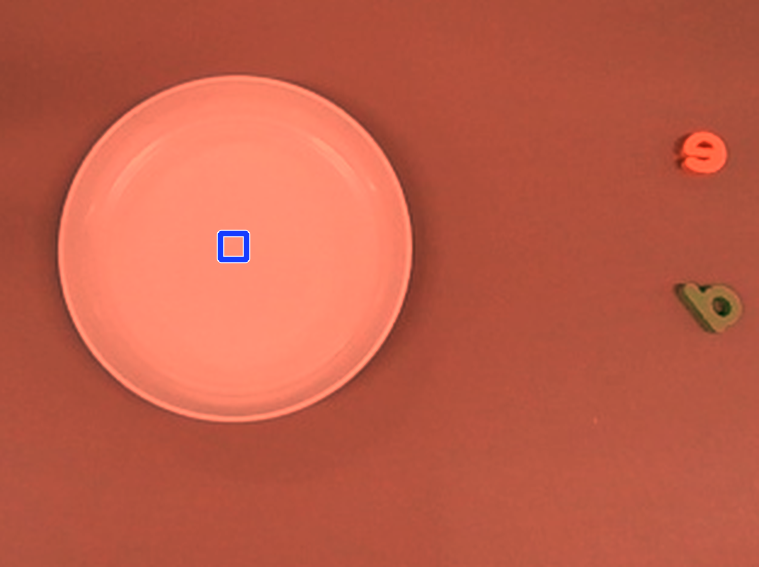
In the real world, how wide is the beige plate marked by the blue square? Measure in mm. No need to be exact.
200 millimetres
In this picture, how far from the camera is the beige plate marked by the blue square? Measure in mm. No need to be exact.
549 millimetres
